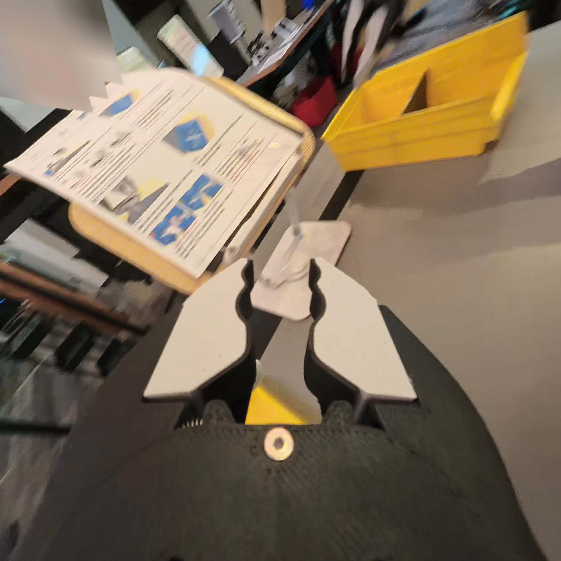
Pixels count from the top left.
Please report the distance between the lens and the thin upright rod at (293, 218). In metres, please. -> 0.478 m
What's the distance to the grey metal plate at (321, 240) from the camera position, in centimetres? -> 48.6 cm
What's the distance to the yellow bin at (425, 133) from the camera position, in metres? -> 0.407 m
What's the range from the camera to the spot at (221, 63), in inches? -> 99.6 in
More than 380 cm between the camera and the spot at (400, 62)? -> Nope
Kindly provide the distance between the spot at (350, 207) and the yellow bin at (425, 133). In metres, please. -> 0.169 m
